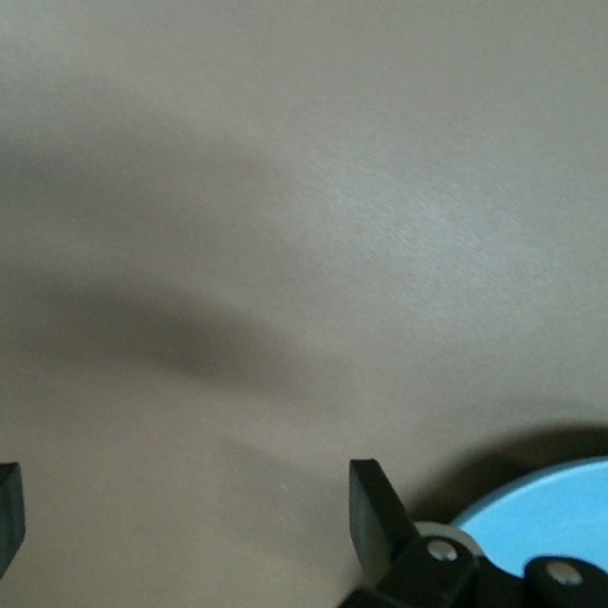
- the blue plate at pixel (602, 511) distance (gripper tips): 189 millimetres.
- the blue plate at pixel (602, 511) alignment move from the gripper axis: Right 171 millimetres and down 51 millimetres.
